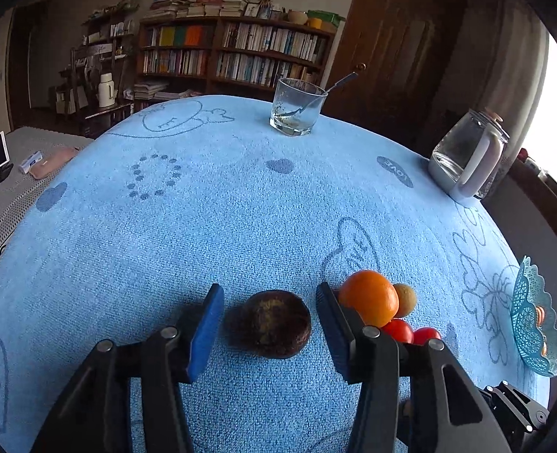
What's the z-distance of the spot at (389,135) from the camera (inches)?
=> 63.4
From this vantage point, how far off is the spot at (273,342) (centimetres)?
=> 9.8
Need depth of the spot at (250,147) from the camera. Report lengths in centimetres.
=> 25.4
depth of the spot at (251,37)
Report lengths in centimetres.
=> 121.7
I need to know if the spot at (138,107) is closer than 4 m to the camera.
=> Yes
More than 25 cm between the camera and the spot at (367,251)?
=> No
